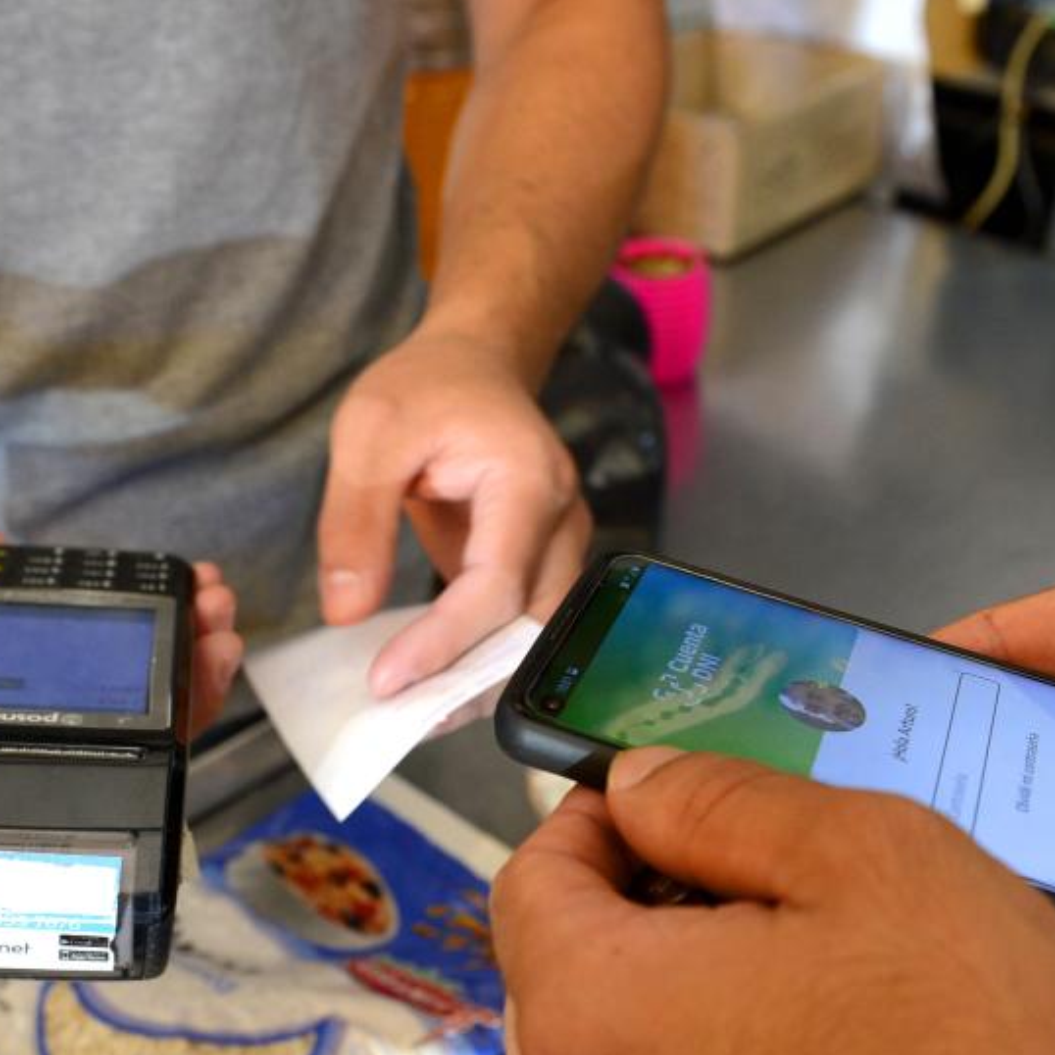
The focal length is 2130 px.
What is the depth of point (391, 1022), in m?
0.45
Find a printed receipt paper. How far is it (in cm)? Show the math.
Pixel: (350, 706)
Edges: (271, 722), (542, 628)
Apparent size = sqrt((542 - 271)^2 + (722 - 628)^2) = 287 px
Real size ≈ 6.4 cm
Depth = focal length * real size / apparent size = 2130 * 6.4 / 287 = 47.5 cm
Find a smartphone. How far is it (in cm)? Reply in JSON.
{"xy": [1006, 775], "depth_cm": 40.1}
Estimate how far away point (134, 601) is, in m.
0.47
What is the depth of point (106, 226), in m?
0.54
